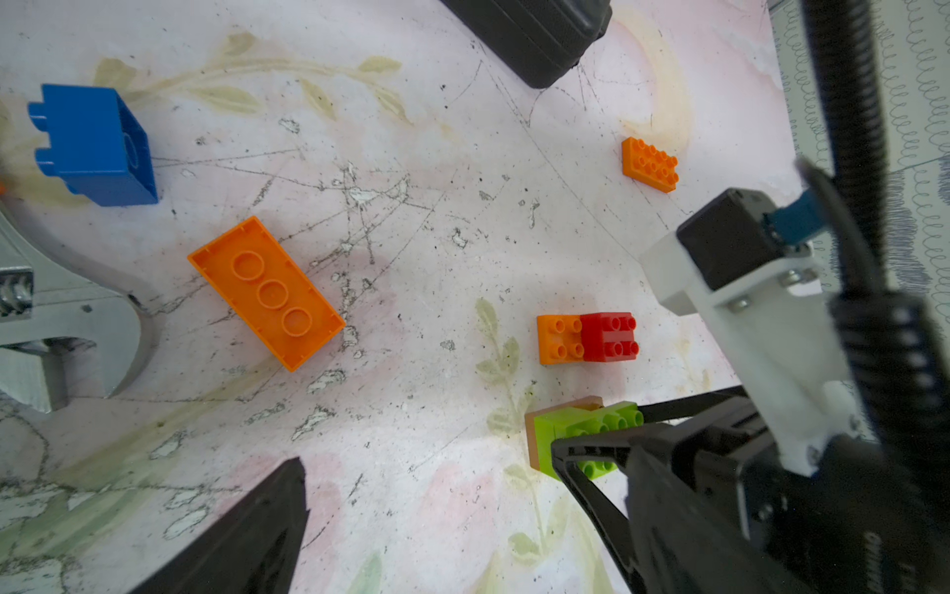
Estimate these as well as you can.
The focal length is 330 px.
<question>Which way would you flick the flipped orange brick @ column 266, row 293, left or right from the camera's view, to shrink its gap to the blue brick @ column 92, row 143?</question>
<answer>left</answer>
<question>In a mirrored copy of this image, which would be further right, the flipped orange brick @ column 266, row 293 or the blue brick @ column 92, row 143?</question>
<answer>the blue brick</answer>
